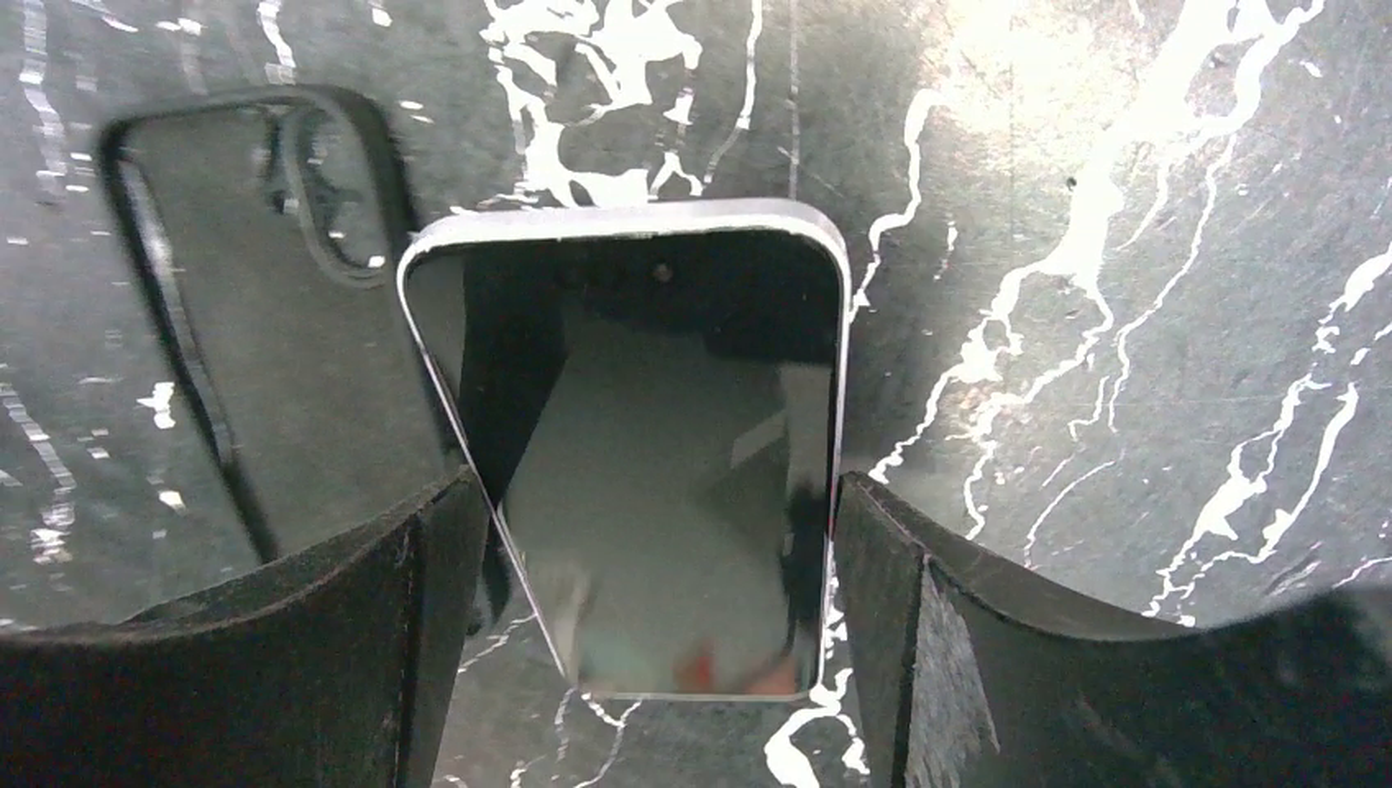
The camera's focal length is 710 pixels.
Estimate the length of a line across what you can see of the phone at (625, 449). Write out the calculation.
Real size ≈ 7.0 cm
Edges: (465, 449), (837, 449)
Size in the image = 837 - 465 = 372 px
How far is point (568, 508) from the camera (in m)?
0.145
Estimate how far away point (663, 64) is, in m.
0.142
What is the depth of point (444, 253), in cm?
10.6
